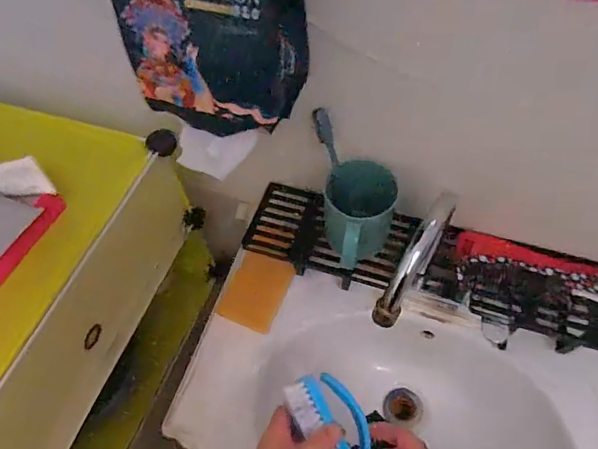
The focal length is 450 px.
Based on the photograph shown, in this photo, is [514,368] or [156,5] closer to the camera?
[156,5]

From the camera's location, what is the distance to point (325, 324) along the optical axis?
663 millimetres

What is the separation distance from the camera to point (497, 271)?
544mm

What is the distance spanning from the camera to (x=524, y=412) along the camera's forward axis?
57.8 centimetres

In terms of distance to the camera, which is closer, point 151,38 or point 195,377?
point 151,38

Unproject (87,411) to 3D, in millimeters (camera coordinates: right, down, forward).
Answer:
(-257, 228, 537)

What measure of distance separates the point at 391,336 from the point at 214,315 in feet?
0.877

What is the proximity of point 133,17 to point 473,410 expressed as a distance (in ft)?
2.032

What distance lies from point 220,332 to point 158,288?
0.106 metres

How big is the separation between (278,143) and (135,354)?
35.1 centimetres

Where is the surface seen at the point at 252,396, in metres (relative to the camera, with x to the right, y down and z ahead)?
(-0.064, 0.236, 0.611)

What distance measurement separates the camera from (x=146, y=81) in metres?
0.401

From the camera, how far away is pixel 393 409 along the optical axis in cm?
66.3

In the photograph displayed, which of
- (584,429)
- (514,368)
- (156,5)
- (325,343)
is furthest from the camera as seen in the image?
(325,343)

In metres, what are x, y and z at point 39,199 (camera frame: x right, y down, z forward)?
(-0.272, -0.026, 0.462)

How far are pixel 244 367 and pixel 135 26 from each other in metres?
0.445

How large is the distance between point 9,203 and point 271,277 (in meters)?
0.334

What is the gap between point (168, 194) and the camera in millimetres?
625

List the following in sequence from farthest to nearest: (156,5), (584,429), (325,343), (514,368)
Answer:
(325,343) → (514,368) → (584,429) → (156,5)

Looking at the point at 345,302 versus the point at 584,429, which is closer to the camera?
the point at 584,429

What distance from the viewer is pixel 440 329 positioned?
2.154ft

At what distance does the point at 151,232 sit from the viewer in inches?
24.15

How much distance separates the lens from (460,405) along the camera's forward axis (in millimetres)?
630
